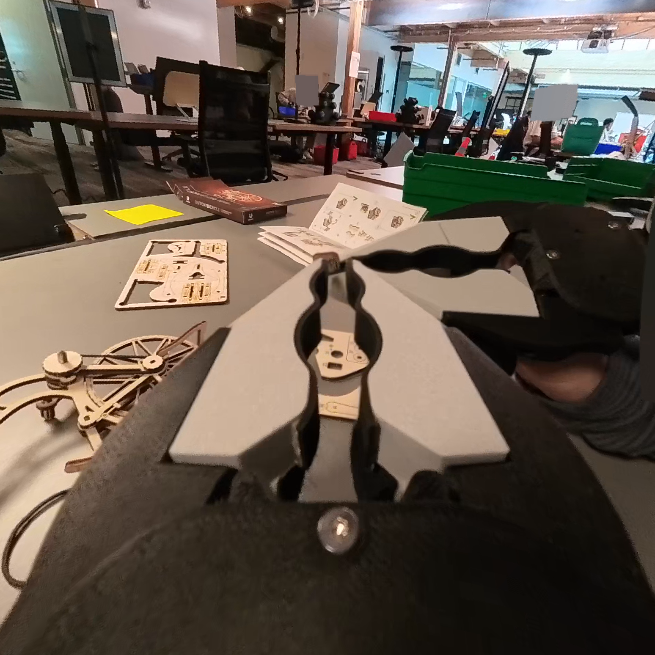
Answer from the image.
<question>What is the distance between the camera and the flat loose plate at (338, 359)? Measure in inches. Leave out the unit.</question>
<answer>10.1</answer>
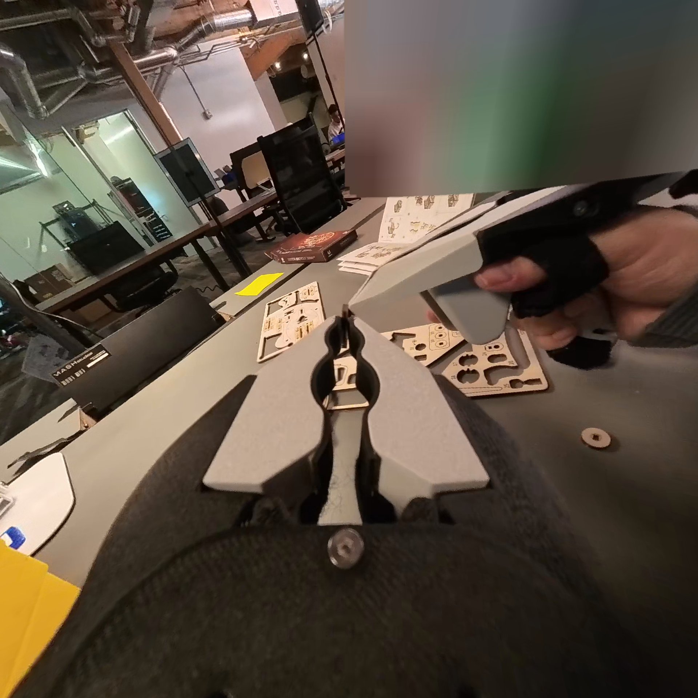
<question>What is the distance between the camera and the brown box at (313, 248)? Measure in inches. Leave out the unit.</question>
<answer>21.8</answer>
